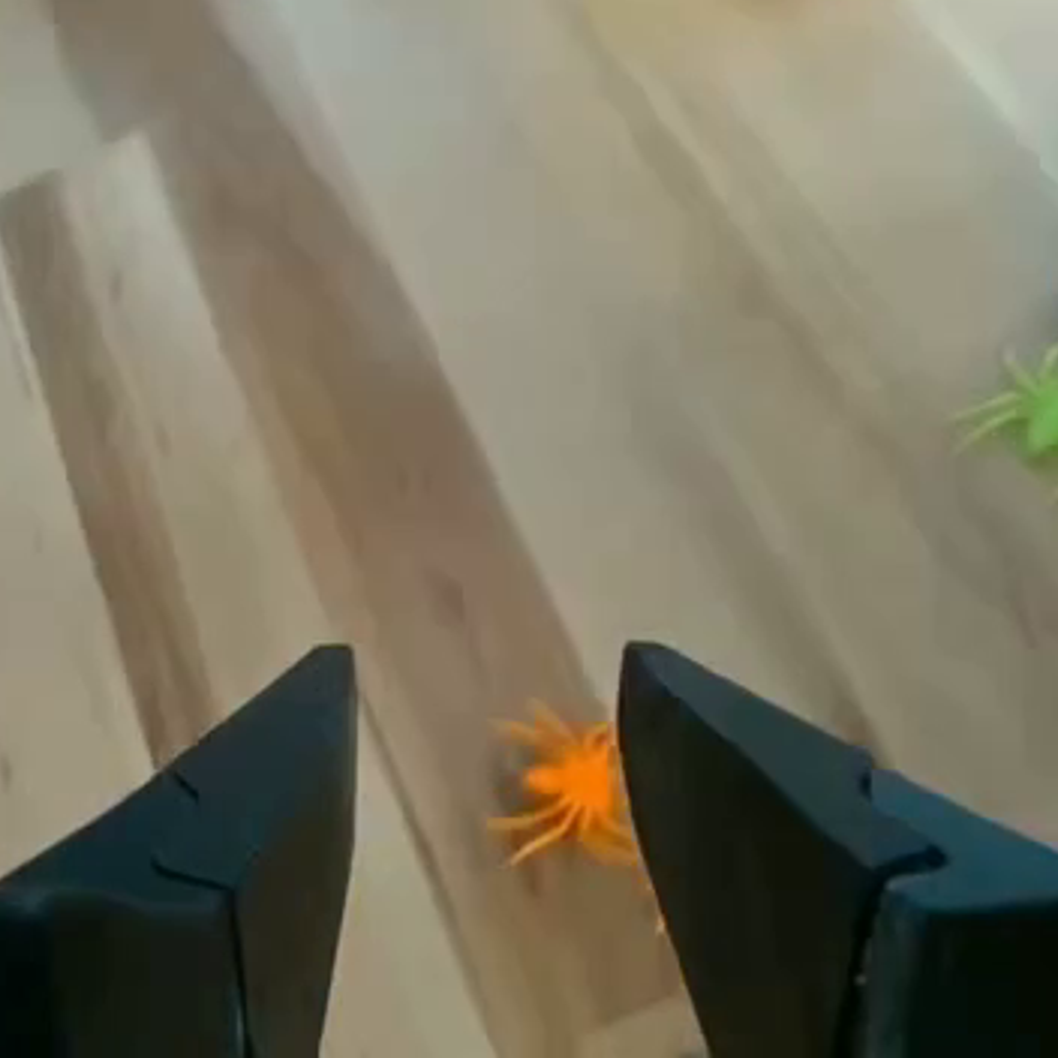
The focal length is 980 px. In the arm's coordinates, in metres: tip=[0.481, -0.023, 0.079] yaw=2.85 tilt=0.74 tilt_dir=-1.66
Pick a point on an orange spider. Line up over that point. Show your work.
Orange spider: at (572, 788)
Spot straight below the gripper: (542, 769)
Offset right in the picture: about 0.005 m
Offset up in the picture: about -0.004 m
Picture right, in the arm's axes = (cos(yaw), sin(yaw)) = (cos(2.85), sin(2.85)) = (-0.958, 0.287)
Picture up, in the arm's axes = (-sin(yaw), cos(yaw)) = (-0.287, -0.958)
Move = offset right * picture right + offset up * picture up = 0.005 * (-0.958, 0.287) + (-0.004) * (-0.287, -0.958) = (-0.004, 0.005) m
Goal = tip + move = (0.481, -0.023) + (-0.004, 0.005) = (0.477, -0.018) m
Length of the move = sqrt((-0.004)^2 + 0.005^2) = 0.006 m
Already lined up (within 0.02 m)? 0.006 < 0.02, so yes
